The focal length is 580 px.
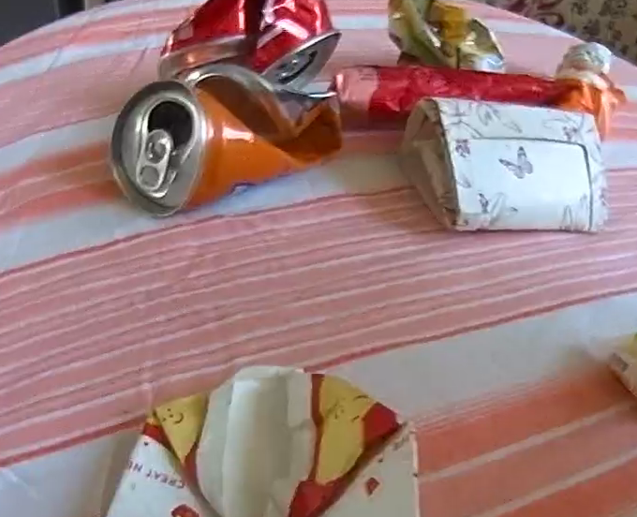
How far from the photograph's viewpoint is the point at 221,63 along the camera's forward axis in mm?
233

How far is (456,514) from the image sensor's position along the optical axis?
5.25 inches

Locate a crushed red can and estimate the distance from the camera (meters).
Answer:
[260, 23], 0.237 meters

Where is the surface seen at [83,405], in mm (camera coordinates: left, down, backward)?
(70, 40, -154)

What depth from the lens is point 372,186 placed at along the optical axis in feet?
0.760

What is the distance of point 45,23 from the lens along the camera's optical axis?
2.453ft

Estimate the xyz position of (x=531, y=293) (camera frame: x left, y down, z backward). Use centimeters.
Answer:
(-7.5, 1.1, -19.2)

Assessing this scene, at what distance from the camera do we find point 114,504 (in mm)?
127

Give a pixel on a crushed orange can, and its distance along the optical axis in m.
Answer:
[214, 145], 0.205 m

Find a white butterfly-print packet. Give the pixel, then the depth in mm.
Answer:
[513, 169], 215 mm

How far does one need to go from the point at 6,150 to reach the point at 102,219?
91 millimetres

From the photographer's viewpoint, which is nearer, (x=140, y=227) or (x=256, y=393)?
(x=256, y=393)

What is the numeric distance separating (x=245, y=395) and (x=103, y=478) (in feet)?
0.150

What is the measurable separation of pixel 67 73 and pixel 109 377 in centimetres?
22.8

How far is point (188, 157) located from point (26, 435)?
0.110 m

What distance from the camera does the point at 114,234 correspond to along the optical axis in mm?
206

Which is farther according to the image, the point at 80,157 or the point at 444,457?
the point at 80,157

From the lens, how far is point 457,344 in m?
0.175

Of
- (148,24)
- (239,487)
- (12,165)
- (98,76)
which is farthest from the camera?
(148,24)

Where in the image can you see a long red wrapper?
(448, 89)

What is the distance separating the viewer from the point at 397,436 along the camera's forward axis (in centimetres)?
12.7
